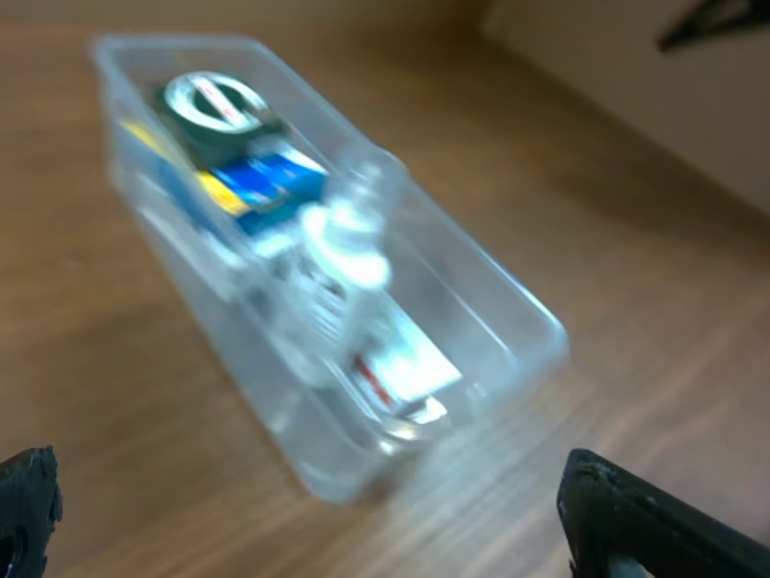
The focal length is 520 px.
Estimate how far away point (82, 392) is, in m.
0.27
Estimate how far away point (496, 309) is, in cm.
29.5
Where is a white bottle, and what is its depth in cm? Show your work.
Pixel: (337, 272)
Edges: (292, 252), (388, 277)
Apparent size = sqrt((388 - 292)^2 + (277 - 252)^2) = 99 px
Actual size: about 5.3 cm
Depth = focal length * actual size / apparent size = 520 * 5.3 / 99 = 27.8 cm
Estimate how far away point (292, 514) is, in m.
0.26
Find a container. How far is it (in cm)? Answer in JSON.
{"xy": [488, 323], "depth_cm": 30.1}
